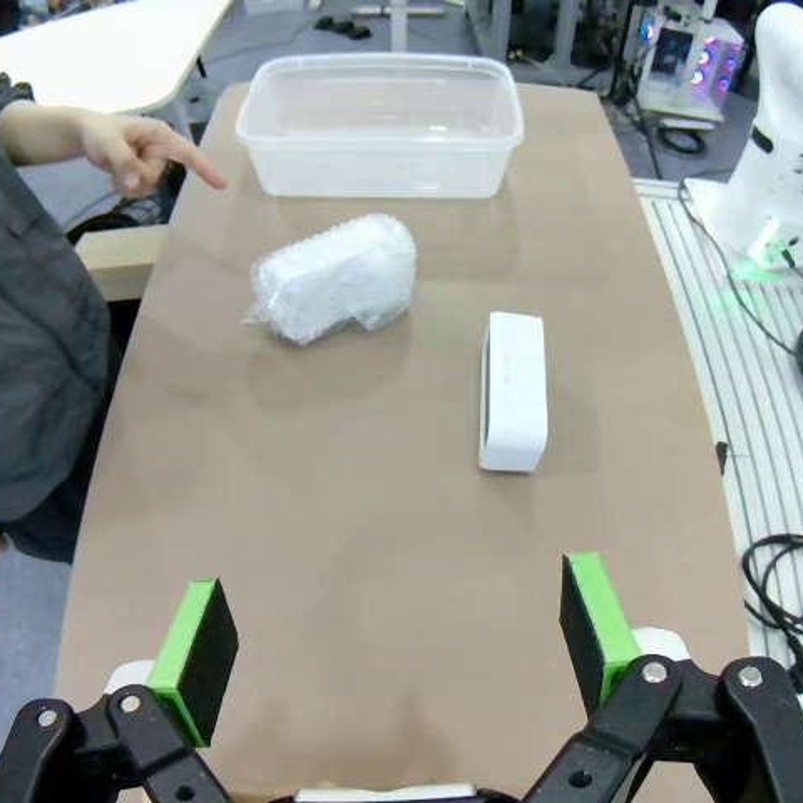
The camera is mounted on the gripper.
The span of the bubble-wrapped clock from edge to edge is nine centimetres.
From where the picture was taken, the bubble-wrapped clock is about fifty-five centimetres away.
